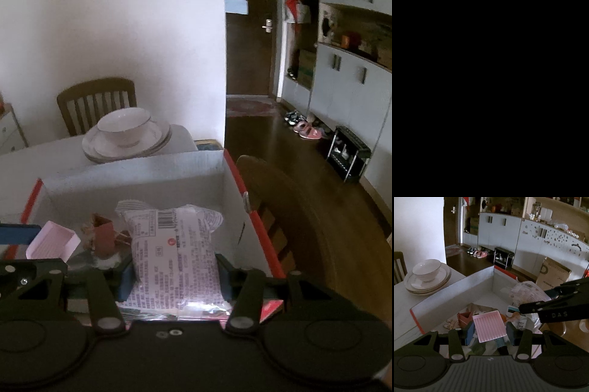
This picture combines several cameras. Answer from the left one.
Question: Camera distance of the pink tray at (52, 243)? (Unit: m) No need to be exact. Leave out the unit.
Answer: 0.16

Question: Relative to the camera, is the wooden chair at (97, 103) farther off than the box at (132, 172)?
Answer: yep

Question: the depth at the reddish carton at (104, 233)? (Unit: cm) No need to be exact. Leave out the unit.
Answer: 26

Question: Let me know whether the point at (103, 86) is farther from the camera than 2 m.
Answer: nope

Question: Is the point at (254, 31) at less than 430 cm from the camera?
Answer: yep

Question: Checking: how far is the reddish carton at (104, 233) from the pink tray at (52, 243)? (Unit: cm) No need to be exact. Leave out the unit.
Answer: 11

